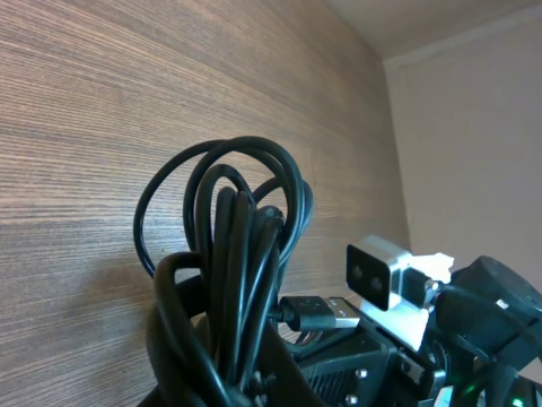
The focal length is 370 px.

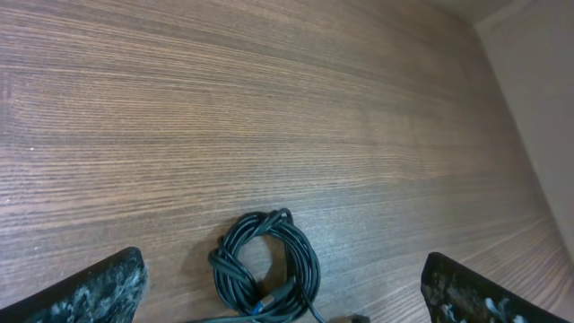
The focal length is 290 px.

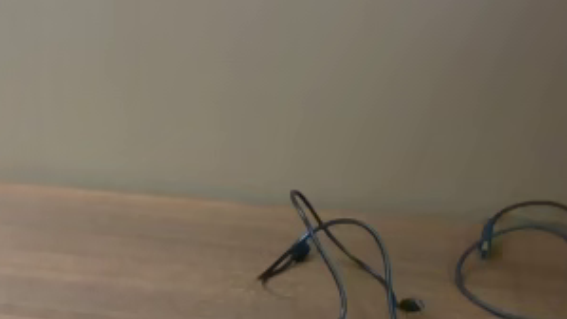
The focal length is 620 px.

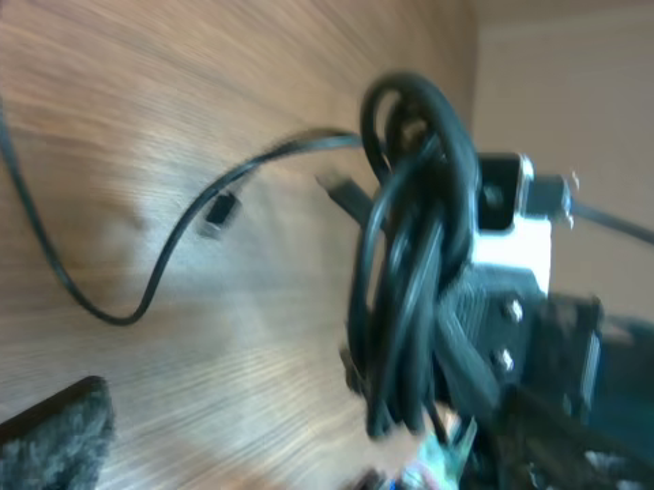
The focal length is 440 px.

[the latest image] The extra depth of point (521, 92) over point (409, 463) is 12.6 cm.
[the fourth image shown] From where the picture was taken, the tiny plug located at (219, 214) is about 28.5 cm away.
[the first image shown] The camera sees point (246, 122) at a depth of 40.2 cm.
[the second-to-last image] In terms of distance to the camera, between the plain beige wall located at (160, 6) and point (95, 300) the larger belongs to the plain beige wall located at (160, 6).
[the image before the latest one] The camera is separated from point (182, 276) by 48.2 cm.
